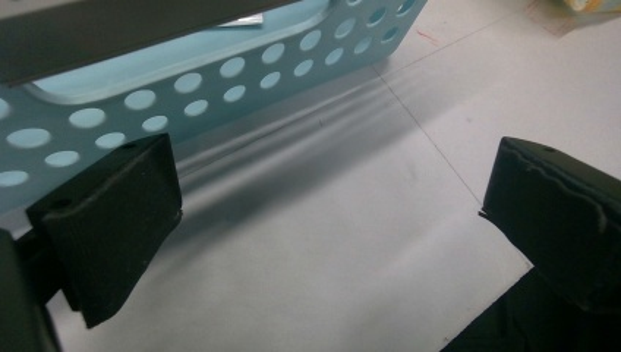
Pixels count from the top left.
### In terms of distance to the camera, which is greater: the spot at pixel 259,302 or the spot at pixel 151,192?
the spot at pixel 259,302

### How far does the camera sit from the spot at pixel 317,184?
13.1 cm

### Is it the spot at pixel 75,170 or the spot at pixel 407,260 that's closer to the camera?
the spot at pixel 75,170

